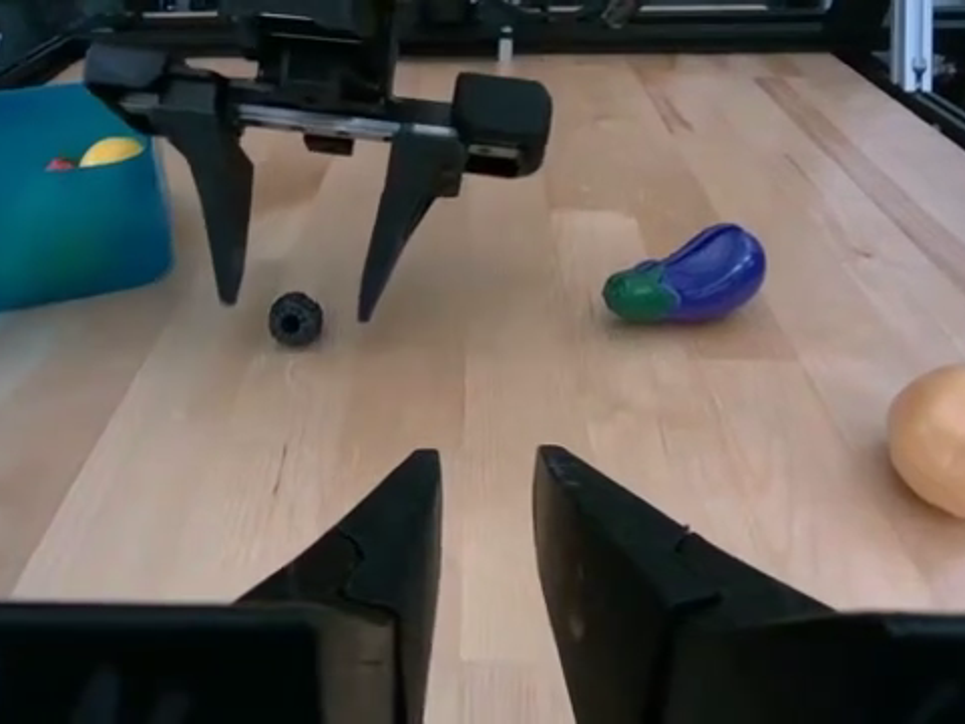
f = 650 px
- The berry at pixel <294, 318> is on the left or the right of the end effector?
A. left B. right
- A.
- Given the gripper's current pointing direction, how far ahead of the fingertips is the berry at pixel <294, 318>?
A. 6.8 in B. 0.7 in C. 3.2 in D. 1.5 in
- A.
